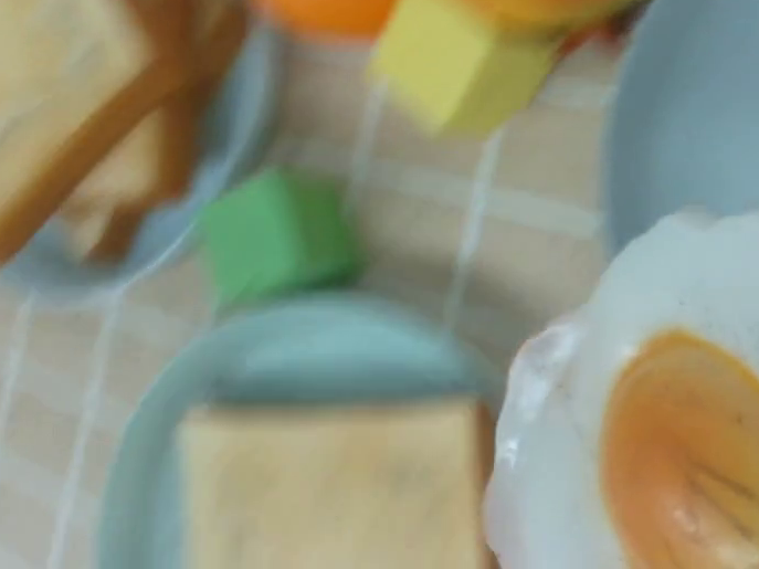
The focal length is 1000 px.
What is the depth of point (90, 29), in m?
0.347
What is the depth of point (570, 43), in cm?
29.7
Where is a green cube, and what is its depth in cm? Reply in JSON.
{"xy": [277, 233], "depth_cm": 31.2}
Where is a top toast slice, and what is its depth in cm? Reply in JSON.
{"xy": [31, 67], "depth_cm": 36.2}
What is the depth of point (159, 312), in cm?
38.2
